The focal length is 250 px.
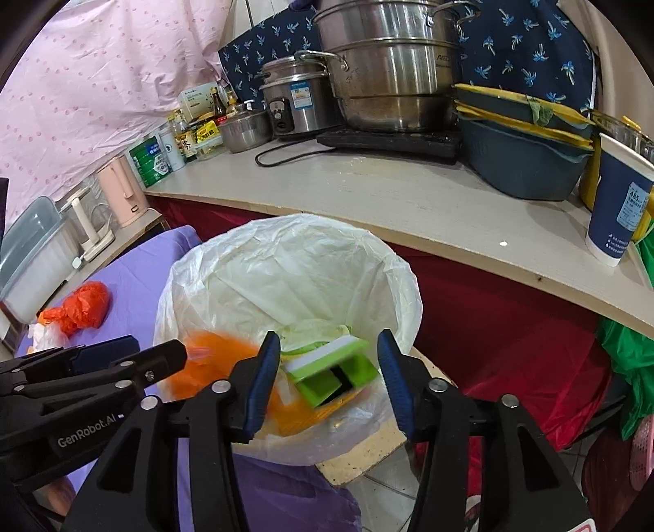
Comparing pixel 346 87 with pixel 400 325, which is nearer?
pixel 400 325

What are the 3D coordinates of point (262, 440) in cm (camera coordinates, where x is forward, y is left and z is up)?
(12.5, 4.0, -10.0)

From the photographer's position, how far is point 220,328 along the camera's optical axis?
0.28 meters

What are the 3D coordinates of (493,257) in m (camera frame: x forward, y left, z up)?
(0.193, -0.148, 0.016)

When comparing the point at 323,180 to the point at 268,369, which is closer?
the point at 268,369

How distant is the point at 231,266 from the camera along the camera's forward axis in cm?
29.0

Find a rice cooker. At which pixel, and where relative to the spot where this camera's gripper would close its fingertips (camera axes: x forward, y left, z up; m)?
(294, 102), offset (0.412, 0.089, 0.481)

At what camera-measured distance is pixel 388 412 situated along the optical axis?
147 mm

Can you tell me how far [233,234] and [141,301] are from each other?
0.18 m

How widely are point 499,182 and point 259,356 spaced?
1.144 feet

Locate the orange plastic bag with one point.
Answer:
(208, 364)

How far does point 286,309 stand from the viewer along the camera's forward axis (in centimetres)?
35.6

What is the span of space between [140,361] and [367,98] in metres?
0.46

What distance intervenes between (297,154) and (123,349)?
51.7 centimetres

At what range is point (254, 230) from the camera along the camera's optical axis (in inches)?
11.30

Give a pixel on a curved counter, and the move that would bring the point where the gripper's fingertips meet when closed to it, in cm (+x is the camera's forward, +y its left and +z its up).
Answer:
(409,201), offset (15.7, -9.6, 12.5)

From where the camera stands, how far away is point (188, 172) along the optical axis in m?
0.70

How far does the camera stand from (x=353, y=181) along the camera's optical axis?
34.9cm

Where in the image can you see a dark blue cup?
[621,205]

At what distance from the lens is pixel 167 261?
1.177 ft

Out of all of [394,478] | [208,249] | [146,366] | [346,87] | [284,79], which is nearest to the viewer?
[146,366]

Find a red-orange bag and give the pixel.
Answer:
(82, 306)

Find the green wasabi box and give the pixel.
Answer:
(331, 368)
